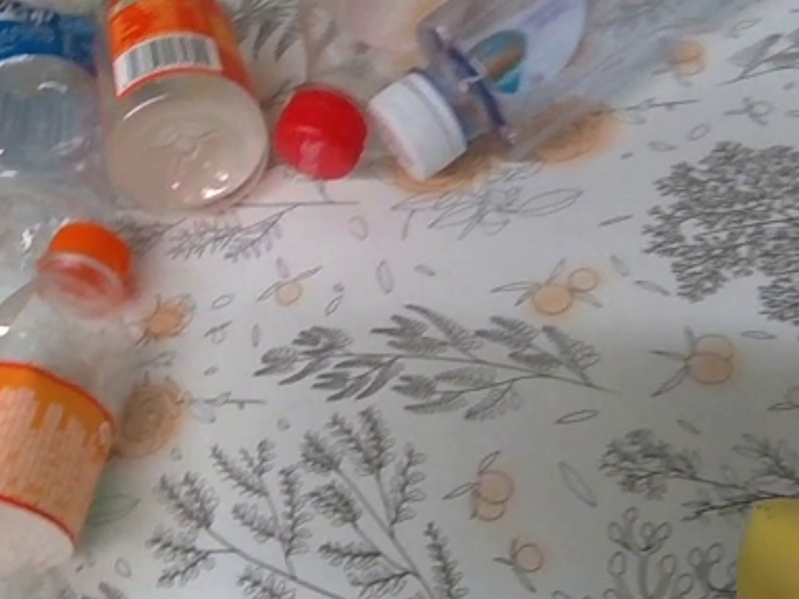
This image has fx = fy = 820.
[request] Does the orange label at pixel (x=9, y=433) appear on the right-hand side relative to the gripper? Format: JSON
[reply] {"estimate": false}
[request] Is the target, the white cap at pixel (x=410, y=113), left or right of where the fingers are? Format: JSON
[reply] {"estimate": "right"}
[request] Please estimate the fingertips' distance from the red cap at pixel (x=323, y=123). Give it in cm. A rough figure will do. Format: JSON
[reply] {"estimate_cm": 19}
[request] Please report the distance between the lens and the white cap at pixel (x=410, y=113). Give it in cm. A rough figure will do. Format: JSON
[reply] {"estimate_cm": 26}
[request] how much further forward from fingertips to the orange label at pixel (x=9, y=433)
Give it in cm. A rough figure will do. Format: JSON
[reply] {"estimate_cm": 11}
